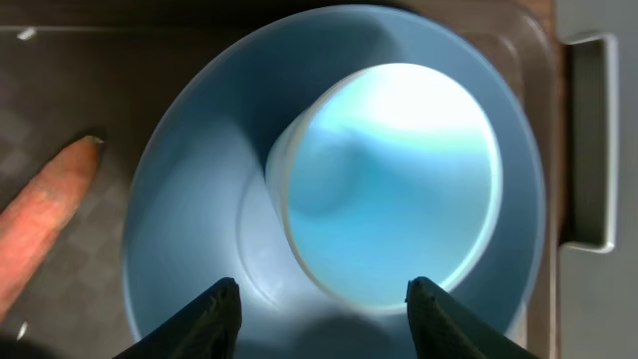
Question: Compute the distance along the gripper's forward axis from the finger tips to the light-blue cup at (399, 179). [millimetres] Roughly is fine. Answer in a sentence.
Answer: Ignoring sideways offset, the light-blue cup at (399, 179) is ahead of the fingertips along the gripper's axis by 63 mm.

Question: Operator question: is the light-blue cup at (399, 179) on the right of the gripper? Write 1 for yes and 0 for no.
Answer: 1

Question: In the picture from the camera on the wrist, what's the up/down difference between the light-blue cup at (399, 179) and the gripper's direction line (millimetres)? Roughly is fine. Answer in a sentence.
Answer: In the end effector frame, the vertical misalignment between the approach axis and the light-blue cup at (399, 179) is 7 mm up.

